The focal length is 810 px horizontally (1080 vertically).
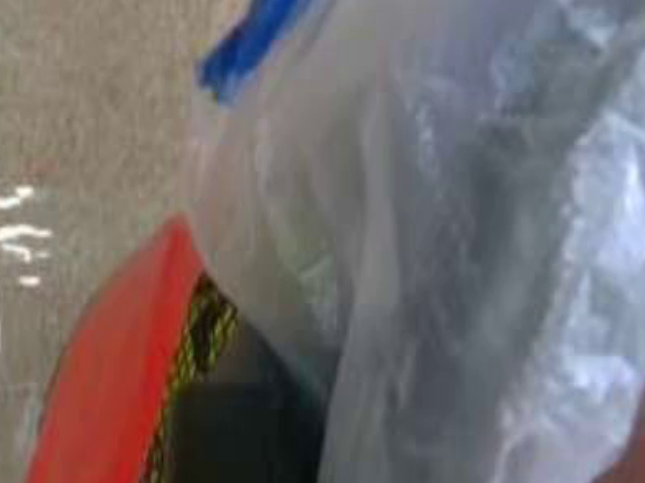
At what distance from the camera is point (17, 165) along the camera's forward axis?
0.423 metres

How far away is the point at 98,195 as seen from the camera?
443mm

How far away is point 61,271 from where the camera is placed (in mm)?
425

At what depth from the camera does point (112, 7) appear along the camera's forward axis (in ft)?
1.536
